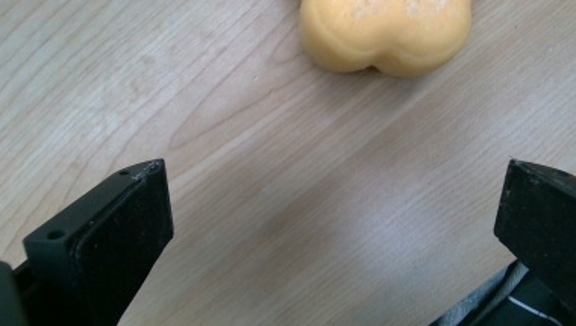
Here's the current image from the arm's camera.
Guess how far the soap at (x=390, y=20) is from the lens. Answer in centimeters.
8.9 cm.
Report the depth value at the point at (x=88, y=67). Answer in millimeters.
124 mm.
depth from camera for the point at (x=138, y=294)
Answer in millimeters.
137 mm.
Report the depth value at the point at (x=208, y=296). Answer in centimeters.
13.7 cm.
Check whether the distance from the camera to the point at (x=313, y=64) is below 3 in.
Nope.
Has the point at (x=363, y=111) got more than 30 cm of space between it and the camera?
Nope.
